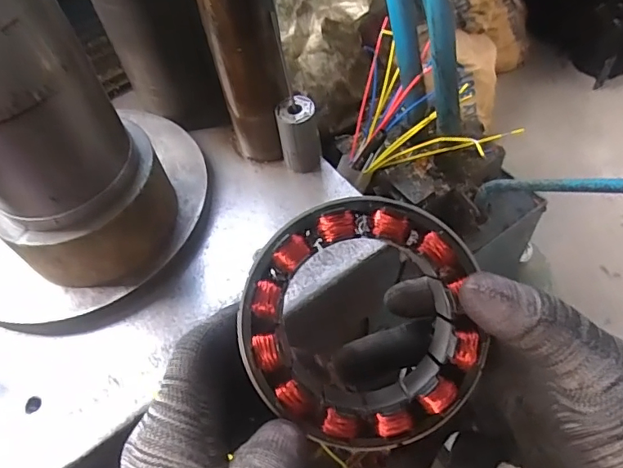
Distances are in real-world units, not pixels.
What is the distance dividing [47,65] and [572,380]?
0.335 m

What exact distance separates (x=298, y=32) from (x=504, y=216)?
38.4cm

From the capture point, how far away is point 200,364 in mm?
230

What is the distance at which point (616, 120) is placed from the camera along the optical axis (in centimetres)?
115.2

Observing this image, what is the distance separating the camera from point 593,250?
0.927m

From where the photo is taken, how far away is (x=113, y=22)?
1.574ft

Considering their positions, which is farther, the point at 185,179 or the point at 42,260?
the point at 185,179

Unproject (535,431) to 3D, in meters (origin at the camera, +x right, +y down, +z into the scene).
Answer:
(0.109, 0.096, 0.241)

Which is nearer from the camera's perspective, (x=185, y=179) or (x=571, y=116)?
(x=185, y=179)

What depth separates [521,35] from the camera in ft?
4.043

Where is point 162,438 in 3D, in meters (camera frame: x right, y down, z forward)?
(-0.062, 0.085, 0.208)

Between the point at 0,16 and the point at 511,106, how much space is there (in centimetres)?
110.7

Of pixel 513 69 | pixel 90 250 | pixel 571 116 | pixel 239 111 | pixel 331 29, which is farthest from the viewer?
pixel 513 69

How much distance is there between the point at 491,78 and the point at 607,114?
13.54 inches

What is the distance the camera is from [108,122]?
0.393 meters

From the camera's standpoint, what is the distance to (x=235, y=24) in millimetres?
415

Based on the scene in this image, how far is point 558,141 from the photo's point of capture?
107.5 centimetres

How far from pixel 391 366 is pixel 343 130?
0.480 metres

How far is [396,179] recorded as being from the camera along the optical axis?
2.028ft

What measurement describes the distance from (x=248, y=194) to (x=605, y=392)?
15.09 inches

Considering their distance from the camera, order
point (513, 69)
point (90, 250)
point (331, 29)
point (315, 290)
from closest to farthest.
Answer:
point (90, 250)
point (315, 290)
point (331, 29)
point (513, 69)

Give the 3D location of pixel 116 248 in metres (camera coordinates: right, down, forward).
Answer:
(-0.162, 0.012, 0.414)

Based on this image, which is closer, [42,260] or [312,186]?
[42,260]
